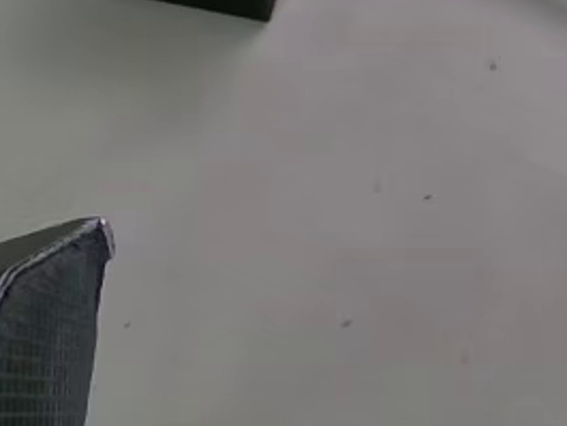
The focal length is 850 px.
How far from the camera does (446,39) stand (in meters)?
0.186

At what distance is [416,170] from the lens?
0.563 feet

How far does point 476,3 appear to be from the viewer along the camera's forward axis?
0.190 m

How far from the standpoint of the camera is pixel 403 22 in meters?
0.188

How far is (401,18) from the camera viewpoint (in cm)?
18.9

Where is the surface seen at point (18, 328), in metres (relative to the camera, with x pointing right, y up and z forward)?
(-0.023, -0.010, 0.075)

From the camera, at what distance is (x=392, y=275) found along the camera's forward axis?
15.8 centimetres

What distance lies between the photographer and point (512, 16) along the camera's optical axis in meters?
0.188

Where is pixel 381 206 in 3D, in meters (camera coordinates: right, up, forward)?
(0.020, 0.001, 0.168)

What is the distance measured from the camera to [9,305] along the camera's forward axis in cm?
7.4

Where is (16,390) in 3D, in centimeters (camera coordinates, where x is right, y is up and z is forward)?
(-2.3, -1.5, 7.4)

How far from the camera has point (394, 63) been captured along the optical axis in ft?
0.604
